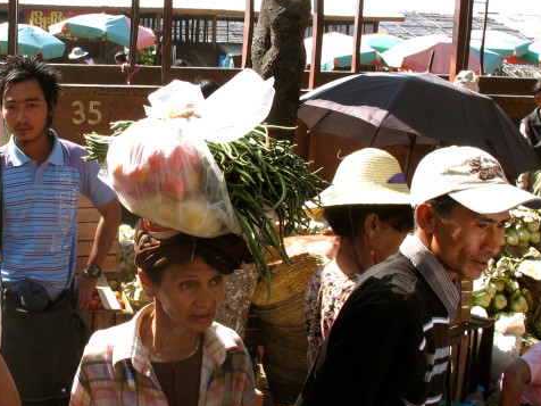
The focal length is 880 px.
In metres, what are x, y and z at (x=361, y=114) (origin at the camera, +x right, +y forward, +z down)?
(0.57, 5.65, -0.56)

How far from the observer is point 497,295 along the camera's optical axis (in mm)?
6520

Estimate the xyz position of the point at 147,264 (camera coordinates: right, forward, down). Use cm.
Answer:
(-32, 224, 16)

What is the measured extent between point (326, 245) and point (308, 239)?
0.28 m

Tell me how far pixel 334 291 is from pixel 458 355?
2.04 m

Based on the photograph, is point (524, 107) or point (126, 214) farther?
point (524, 107)

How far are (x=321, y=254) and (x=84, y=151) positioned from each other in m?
1.55

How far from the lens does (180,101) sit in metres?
2.27

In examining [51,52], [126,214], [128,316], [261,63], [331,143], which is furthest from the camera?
[51,52]

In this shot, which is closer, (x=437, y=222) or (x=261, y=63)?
(x=437, y=222)

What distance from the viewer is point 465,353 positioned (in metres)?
5.06

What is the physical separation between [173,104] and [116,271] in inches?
131

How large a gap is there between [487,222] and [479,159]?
0.18 meters

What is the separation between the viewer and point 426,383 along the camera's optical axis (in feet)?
7.68

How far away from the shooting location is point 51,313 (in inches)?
149

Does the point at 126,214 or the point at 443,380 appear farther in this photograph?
the point at 126,214

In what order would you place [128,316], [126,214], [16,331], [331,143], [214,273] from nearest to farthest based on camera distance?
[214,273], [16,331], [128,316], [126,214], [331,143]

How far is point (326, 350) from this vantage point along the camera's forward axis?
2.28 metres

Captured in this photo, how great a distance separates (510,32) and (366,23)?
6.77 m

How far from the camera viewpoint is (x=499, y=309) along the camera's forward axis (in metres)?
6.47

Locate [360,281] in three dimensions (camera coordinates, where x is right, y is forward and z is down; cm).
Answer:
(24, 238, 21)

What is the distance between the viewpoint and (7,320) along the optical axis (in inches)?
147

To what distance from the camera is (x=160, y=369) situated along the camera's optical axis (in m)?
2.28
